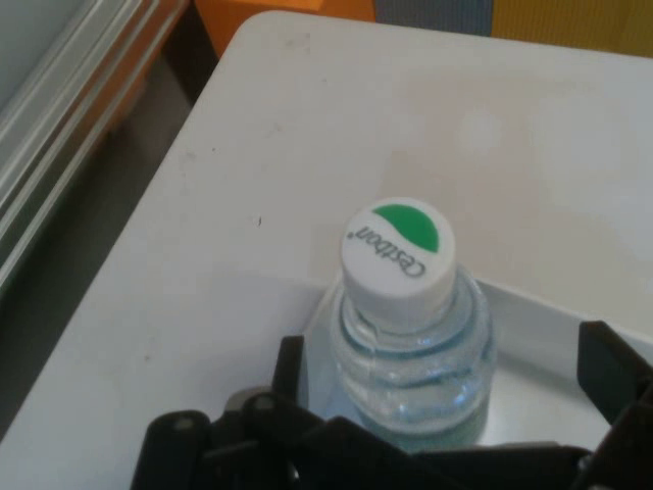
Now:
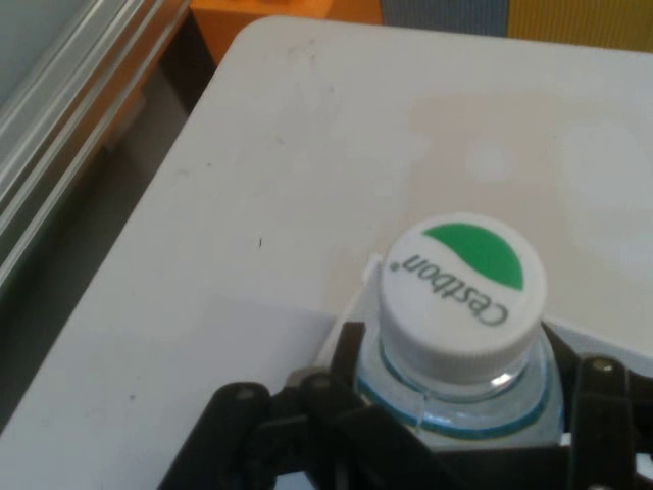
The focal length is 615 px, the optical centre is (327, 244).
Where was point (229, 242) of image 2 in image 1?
[231, 220]
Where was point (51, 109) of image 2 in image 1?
[61, 96]
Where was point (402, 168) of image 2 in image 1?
[389, 155]
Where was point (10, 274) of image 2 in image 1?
[24, 250]
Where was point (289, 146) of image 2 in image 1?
[286, 133]
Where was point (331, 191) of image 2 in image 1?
[324, 175]
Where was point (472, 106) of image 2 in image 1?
[454, 98]
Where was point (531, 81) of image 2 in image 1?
[507, 76]
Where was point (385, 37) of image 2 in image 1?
[375, 33]
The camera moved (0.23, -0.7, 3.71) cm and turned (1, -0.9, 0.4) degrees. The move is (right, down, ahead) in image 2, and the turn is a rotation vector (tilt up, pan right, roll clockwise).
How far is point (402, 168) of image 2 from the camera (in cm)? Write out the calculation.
Same point in image 1: (389, 155)
Lens distortion: small
With the camera's turn undone = (389, 155) rotated by (-1, 0.9, -0.4) degrees = (398, 165)
Parallax in x = 398 - 402 = -4 px, too small to triangulate
Depth by eye ≈ 36.9 cm
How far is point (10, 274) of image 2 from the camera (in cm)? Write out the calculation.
Same point in image 1: (24, 250)
Lens distortion: small
With the camera's turn undone = (24, 250) rotated by (-1, 0.9, -0.4) degrees = (36, 263)
Parallax in x = 36 - 10 = 26 px
Pixels from centre = 36 - 327 = -291 px
Depth = (focal length · move right - pixels from centre · move ahead) / parallax = (615 · 0.23 - (-291) · 3.71) / 26 = (141.45 - (-1079.61)) / 26 = 1221.06 / 26 = 47.0 cm
